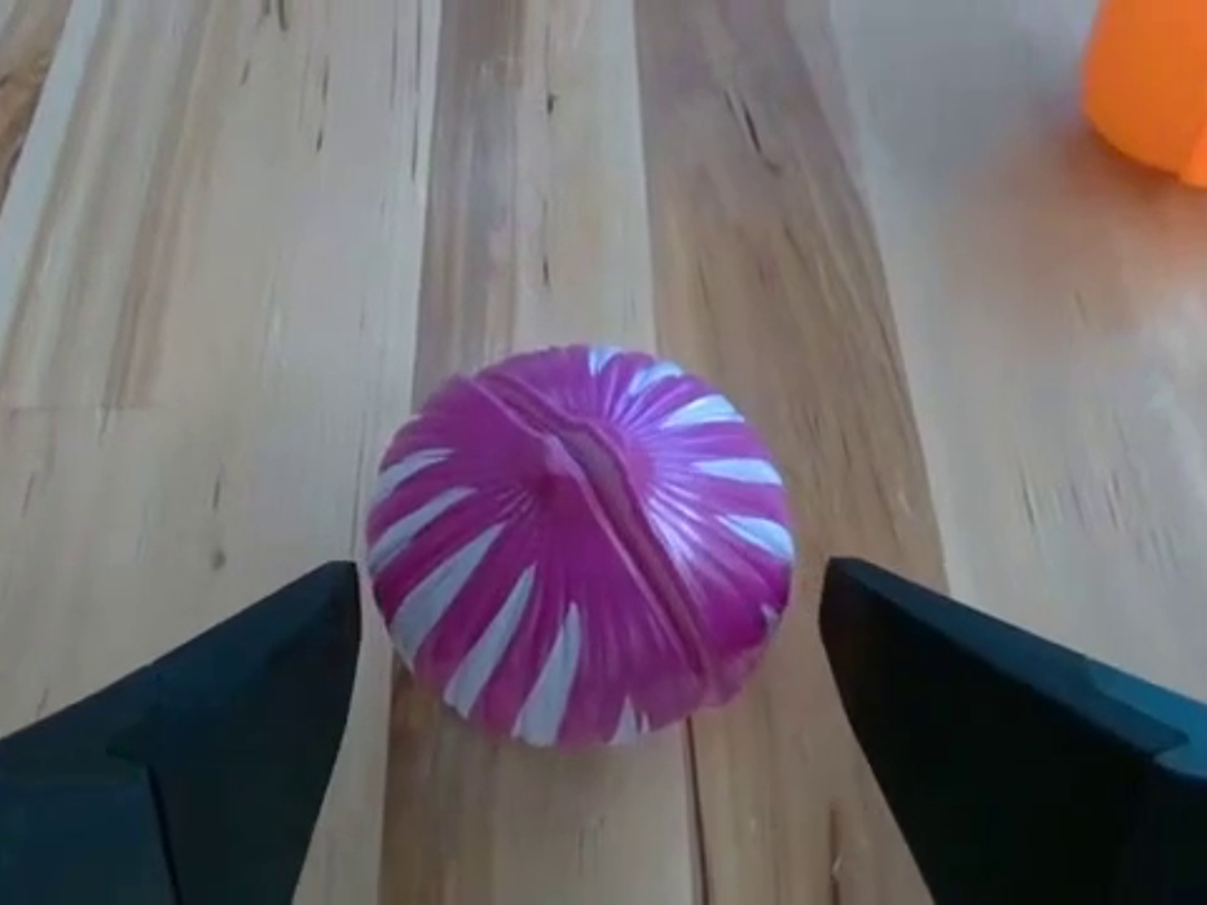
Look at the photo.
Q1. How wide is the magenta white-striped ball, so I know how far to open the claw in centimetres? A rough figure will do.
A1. 5 cm

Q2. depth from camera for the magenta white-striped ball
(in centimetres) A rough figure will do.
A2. 9 cm

